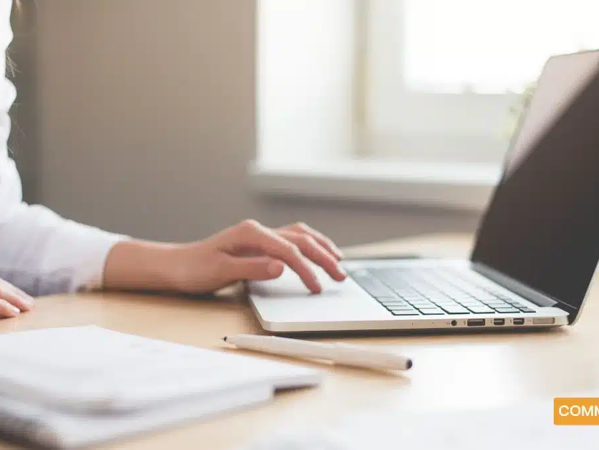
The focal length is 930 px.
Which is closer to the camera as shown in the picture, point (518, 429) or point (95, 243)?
point (518, 429)

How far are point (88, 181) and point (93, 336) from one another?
1326mm

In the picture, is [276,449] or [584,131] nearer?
[276,449]

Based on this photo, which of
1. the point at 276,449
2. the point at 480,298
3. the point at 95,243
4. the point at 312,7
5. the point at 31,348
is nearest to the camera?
the point at 276,449

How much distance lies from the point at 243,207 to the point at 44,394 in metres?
1.26

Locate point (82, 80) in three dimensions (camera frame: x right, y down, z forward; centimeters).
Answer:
(-44, -29, 191)

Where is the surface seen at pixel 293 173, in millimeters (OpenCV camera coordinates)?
(-10, -91, 1646)

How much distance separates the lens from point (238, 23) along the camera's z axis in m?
1.70

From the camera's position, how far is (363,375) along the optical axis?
62cm

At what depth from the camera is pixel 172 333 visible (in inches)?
30.4

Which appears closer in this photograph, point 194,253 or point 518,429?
point 518,429

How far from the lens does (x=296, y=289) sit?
0.93 metres

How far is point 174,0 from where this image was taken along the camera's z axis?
1.77 metres

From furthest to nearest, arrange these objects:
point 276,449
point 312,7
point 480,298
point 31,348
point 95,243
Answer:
1. point 312,7
2. point 95,243
3. point 480,298
4. point 31,348
5. point 276,449

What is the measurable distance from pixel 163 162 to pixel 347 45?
0.43 m

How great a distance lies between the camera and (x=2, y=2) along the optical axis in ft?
3.40

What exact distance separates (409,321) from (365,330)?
37mm

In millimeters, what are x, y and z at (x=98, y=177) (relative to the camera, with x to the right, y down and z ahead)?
(-410, -96, 1906)

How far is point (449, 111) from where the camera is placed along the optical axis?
1764 millimetres

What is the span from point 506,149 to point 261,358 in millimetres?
1143

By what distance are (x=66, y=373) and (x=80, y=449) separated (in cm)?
6

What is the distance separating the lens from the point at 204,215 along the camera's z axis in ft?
5.82

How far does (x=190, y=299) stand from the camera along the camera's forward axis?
950 millimetres
